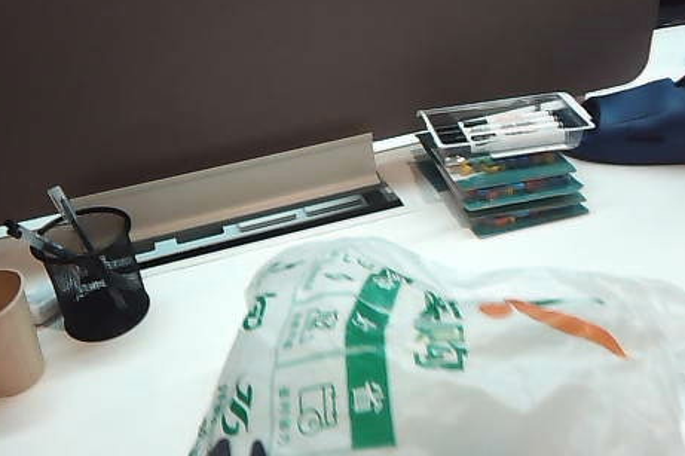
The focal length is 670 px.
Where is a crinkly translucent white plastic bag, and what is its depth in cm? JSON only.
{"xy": [431, 409], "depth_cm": 32.2}
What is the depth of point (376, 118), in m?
0.864
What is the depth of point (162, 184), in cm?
80.0
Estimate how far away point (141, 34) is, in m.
0.735
